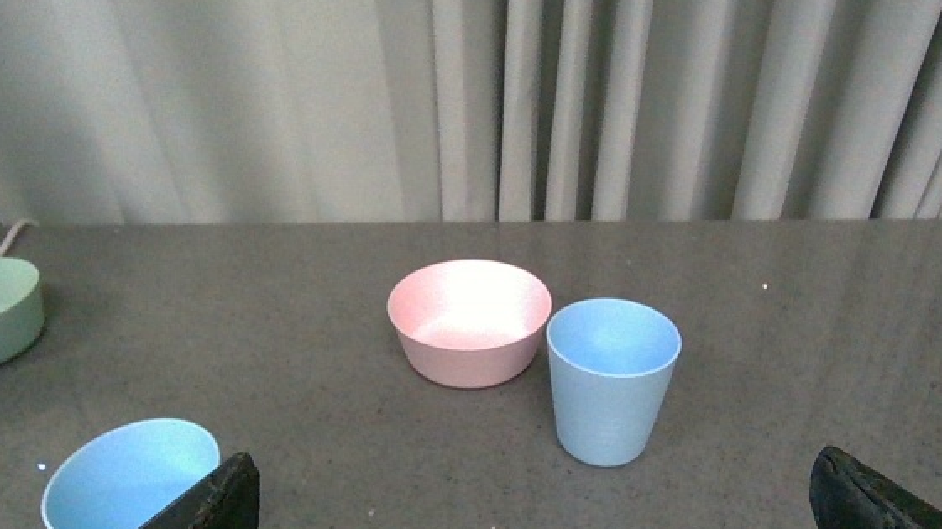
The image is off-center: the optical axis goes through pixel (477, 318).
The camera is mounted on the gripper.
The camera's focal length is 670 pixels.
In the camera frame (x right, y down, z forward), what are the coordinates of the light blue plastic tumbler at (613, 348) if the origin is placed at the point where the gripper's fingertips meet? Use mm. (79, -3, 328)
